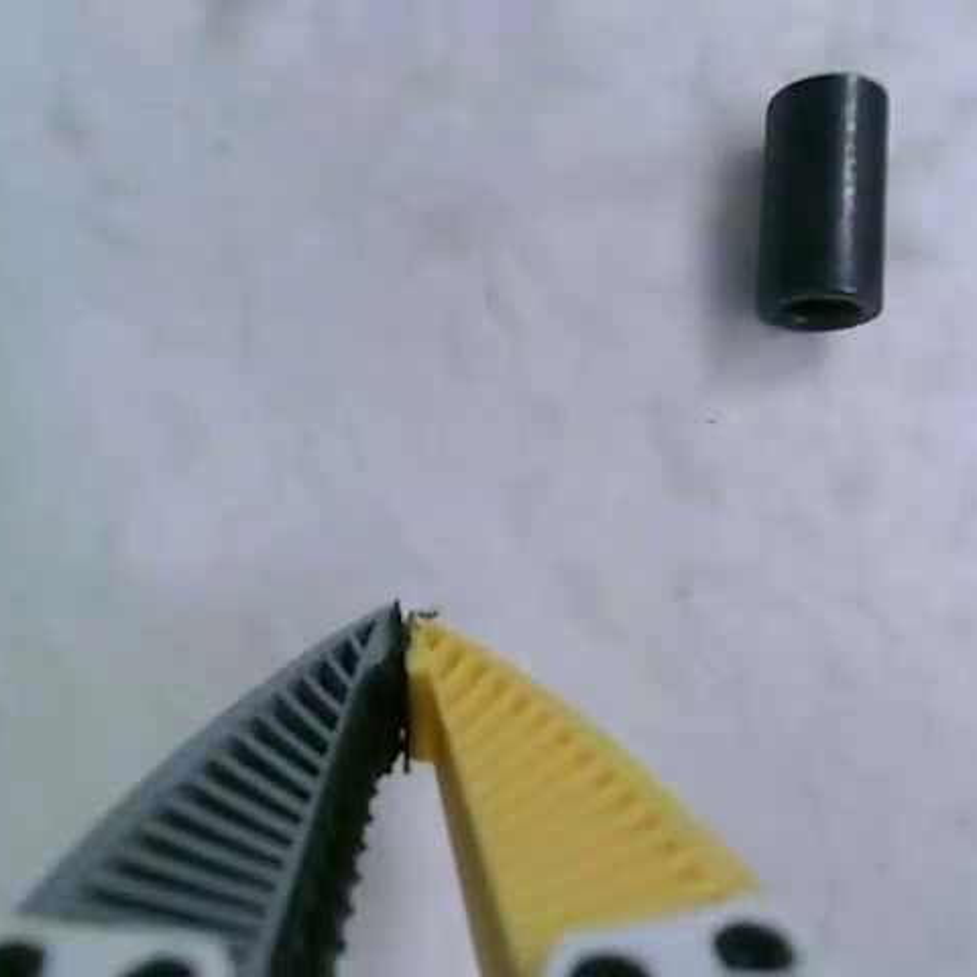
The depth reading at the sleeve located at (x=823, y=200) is 132 mm.
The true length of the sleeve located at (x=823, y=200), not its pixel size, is 37 mm.
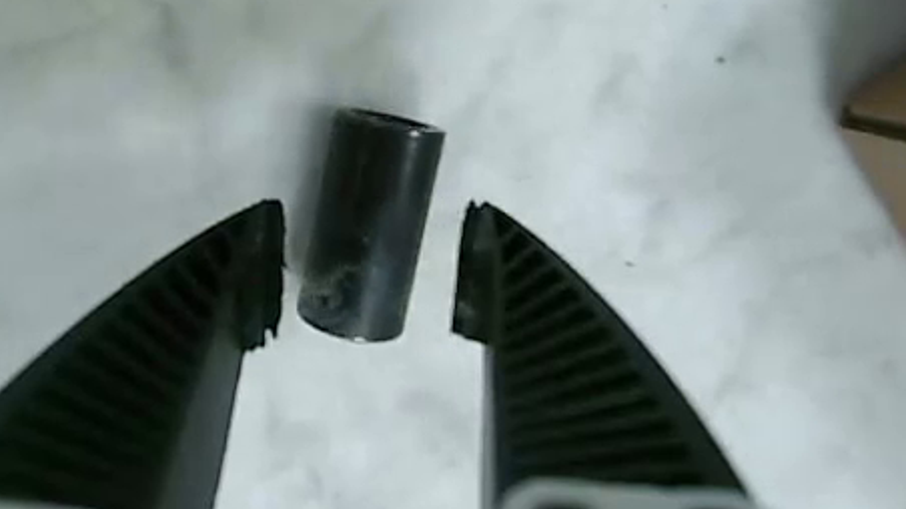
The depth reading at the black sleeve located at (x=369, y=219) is 136 mm.
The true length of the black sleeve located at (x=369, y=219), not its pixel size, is 35 mm.
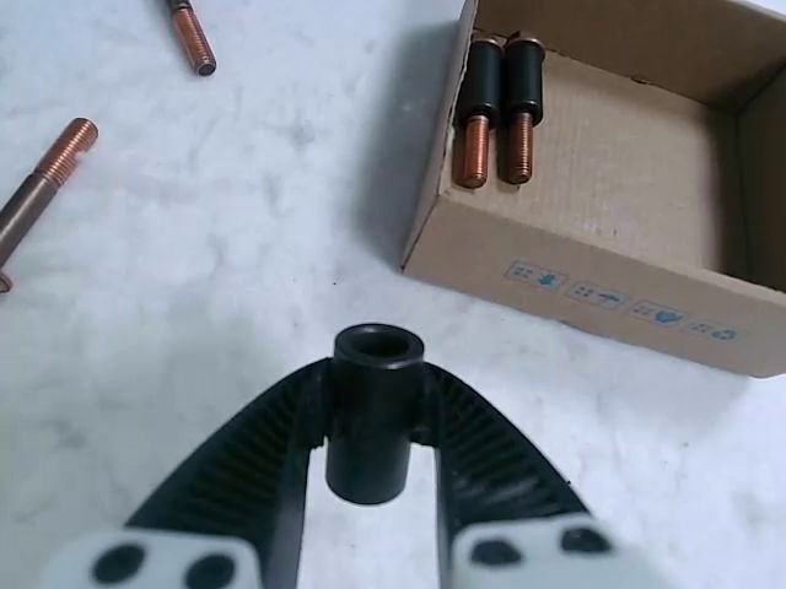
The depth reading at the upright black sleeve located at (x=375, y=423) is 119 mm.
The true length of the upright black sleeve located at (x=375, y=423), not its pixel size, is 42 mm.
